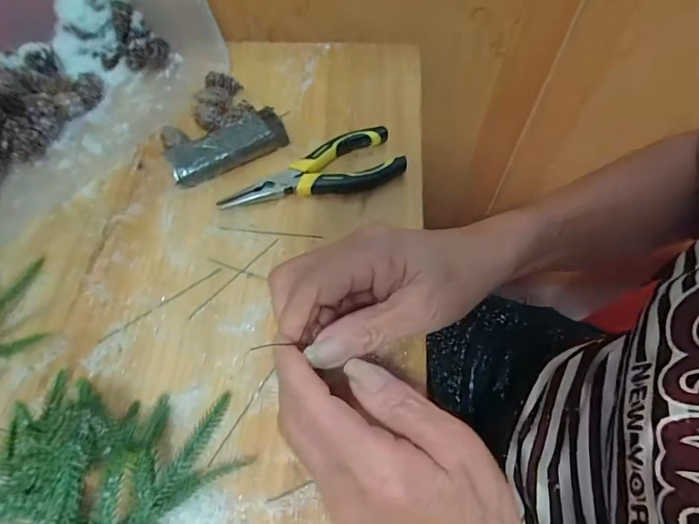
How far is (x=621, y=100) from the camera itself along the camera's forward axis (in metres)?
0.566

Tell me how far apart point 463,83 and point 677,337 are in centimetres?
44.1

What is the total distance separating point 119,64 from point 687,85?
0.687 meters

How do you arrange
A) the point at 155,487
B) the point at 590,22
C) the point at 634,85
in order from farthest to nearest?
the point at 634,85
the point at 590,22
the point at 155,487

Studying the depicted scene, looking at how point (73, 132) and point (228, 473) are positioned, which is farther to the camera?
point (73, 132)

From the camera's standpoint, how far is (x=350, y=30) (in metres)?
0.503

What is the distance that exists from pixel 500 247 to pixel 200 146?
269mm

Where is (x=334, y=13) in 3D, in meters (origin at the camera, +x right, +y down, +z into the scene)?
(-0.018, -0.290, 0.483)

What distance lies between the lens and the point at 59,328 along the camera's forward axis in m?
0.307

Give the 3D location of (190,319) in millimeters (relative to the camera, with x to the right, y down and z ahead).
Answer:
(-118, 42, 307)

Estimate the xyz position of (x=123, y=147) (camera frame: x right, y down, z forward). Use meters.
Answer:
(-0.212, -0.107, 0.389)

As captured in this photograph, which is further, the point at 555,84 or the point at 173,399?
the point at 555,84

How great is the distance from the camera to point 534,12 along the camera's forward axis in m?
0.472

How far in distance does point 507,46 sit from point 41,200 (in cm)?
53.4

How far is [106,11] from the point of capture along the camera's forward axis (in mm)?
424

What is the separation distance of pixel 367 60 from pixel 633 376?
0.373 m

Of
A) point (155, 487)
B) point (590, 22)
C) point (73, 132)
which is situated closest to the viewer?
point (155, 487)

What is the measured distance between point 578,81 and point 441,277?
0.484m

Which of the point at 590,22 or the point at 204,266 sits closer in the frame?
the point at 204,266

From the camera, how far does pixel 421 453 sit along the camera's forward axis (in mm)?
175

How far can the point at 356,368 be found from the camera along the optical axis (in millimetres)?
201

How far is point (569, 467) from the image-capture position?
292 mm

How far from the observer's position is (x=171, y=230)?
1.139ft
